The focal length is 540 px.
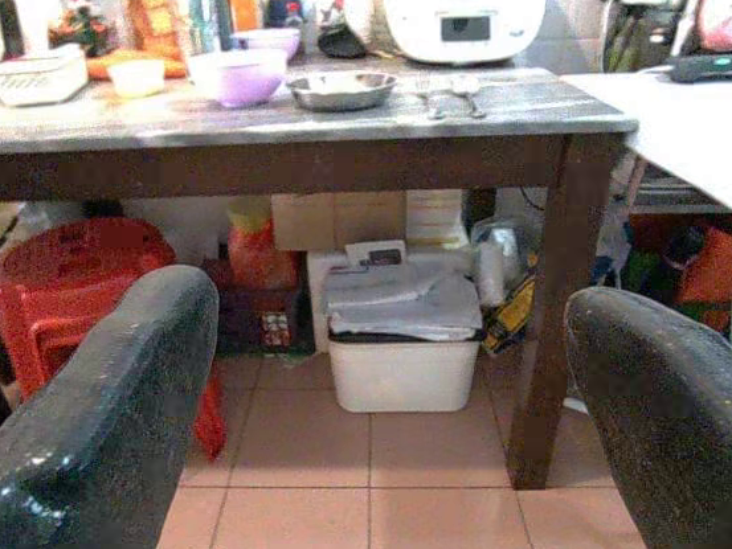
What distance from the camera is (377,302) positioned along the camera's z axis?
1.093m

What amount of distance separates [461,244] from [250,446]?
0.633 metres

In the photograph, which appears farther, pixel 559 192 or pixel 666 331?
pixel 559 192

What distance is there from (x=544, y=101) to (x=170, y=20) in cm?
82.5

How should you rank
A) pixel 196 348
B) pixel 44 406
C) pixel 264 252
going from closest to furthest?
pixel 44 406 < pixel 196 348 < pixel 264 252

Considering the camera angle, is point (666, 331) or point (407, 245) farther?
point (407, 245)

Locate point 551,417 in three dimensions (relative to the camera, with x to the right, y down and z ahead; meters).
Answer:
(0.315, 0.243, 0.921)

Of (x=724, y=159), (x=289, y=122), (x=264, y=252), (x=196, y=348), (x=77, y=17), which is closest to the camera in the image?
(x=196, y=348)

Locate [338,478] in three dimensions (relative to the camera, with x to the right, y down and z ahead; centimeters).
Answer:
(-5.4, 39.7, 105.2)

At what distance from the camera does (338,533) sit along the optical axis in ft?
3.123

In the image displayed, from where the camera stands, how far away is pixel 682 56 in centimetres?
82.7

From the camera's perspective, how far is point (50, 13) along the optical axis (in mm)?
1153

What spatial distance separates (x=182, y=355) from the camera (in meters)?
0.081

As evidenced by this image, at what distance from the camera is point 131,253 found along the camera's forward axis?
3.032ft

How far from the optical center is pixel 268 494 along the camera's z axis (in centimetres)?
102.6

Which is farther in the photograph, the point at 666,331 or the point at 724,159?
the point at 724,159

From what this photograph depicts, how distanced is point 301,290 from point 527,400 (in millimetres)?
616

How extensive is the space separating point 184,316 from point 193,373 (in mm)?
11

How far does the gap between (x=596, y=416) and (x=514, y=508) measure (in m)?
0.995

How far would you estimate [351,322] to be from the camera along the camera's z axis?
3.476ft

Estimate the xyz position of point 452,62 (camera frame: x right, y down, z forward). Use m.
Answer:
(0.153, -0.377, 0.953)

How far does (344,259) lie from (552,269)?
0.546 meters

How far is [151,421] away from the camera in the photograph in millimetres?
70
